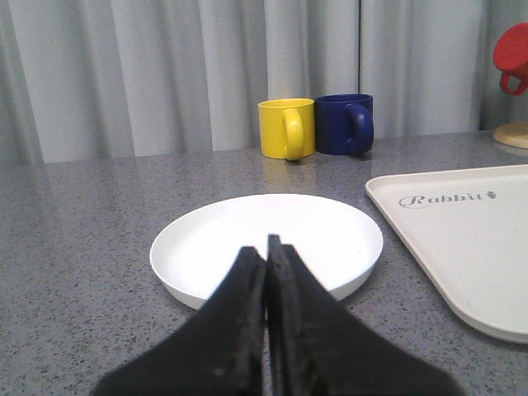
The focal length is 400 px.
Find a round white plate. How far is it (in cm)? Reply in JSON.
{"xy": [338, 241], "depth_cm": 34.9}
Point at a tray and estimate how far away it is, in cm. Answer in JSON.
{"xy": [460, 220], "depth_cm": 36.7}
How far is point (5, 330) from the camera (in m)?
0.271
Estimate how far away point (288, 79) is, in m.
0.671
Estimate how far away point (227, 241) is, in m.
0.370
